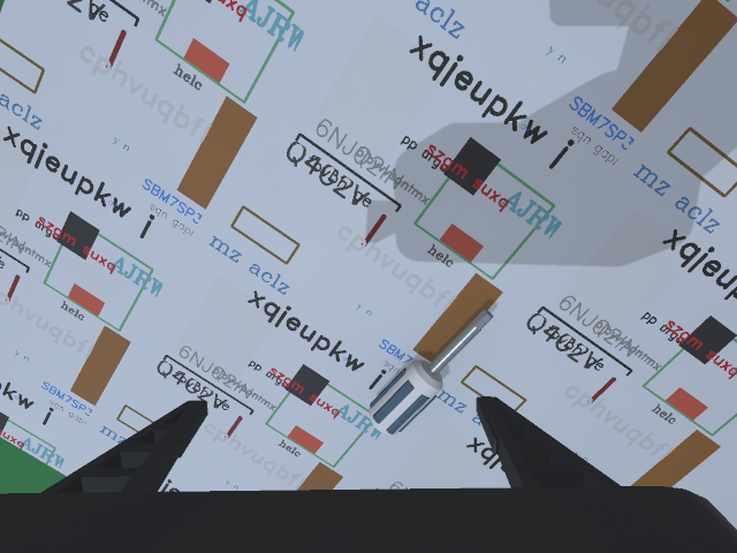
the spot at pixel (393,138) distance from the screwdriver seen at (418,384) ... 13 centimetres
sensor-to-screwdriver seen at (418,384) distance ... 26 centimetres
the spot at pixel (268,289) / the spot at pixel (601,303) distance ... 19 centimetres
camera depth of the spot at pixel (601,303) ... 26 centimetres
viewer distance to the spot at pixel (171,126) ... 25 centimetres
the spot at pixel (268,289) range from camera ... 27 centimetres
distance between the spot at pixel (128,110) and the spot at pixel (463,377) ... 24 centimetres
